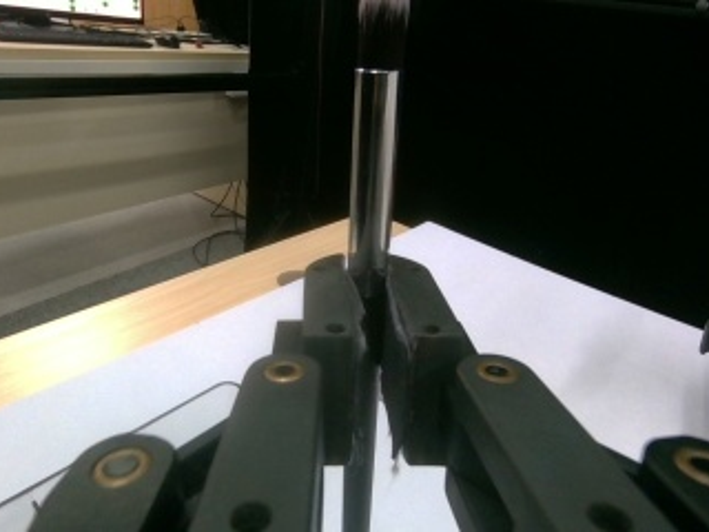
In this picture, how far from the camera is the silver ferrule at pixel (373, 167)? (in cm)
The silver ferrule at pixel (373, 167) sits about 9.0 centimeters away.
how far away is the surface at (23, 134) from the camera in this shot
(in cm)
122.2 centimeters from the camera.
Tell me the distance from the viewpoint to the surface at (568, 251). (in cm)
Somewhere near 116.8 centimeters.
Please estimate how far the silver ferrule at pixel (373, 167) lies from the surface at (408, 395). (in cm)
Close to 4.1 centimeters.
